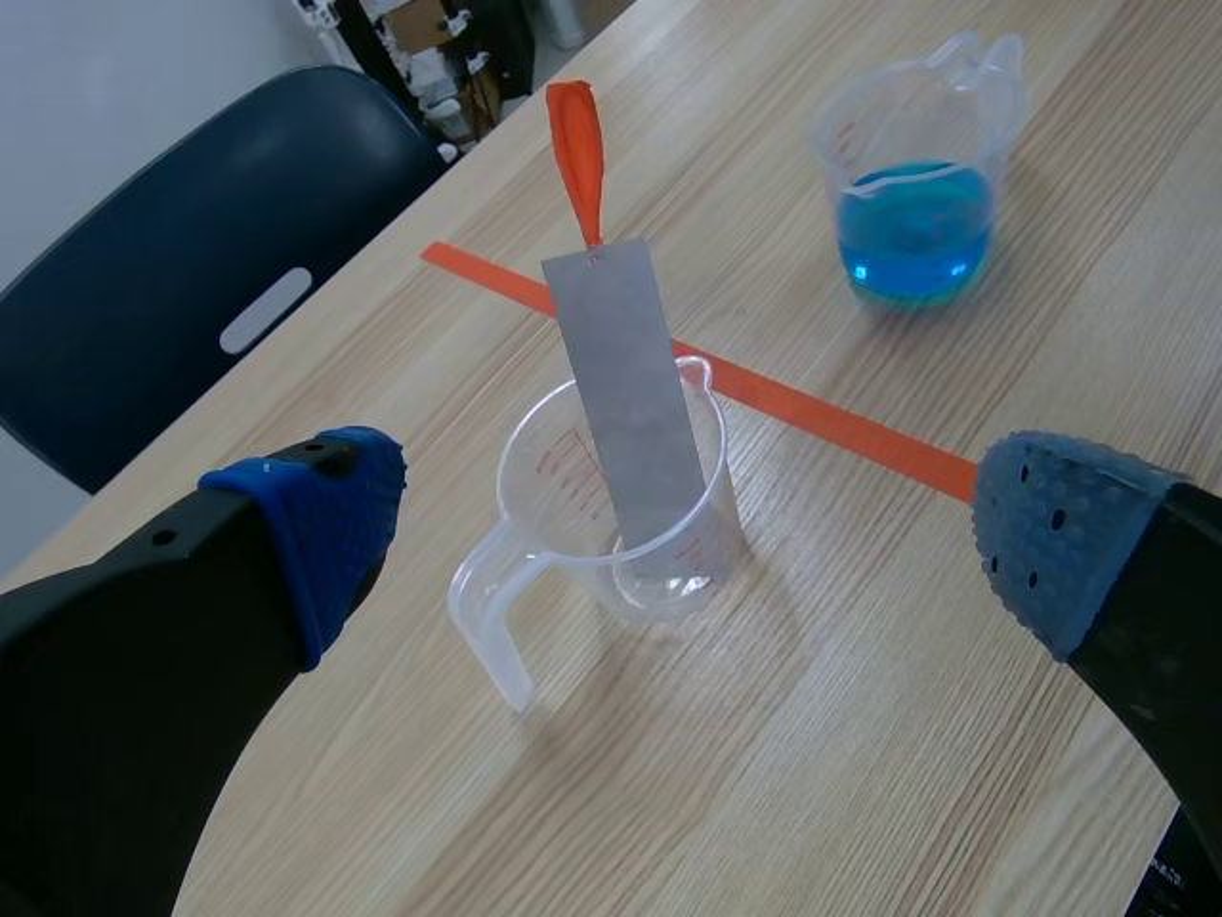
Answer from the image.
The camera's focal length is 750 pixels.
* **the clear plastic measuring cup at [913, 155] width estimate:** 8.1 cm
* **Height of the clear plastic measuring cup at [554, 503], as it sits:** 8.7 cm
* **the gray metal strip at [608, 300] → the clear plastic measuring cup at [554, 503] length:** 9.1 cm
